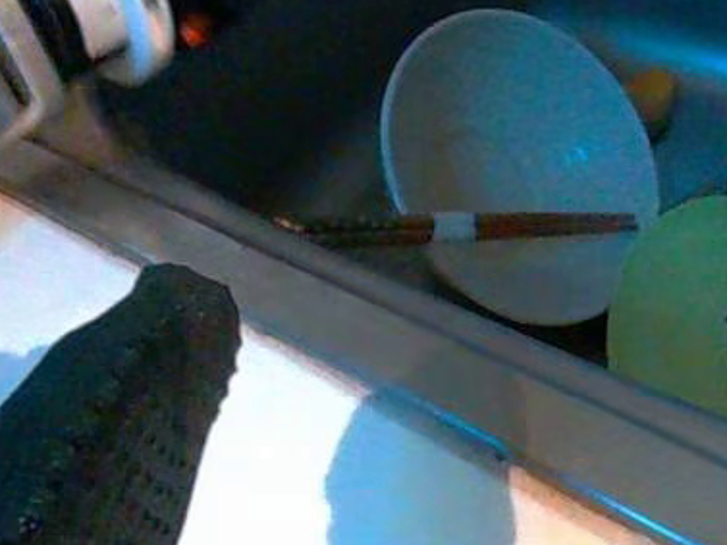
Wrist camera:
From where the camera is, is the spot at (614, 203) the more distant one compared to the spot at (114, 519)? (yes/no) yes
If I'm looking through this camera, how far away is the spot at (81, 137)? 27.4 centimetres
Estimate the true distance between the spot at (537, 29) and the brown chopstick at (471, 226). 12.7 centimetres
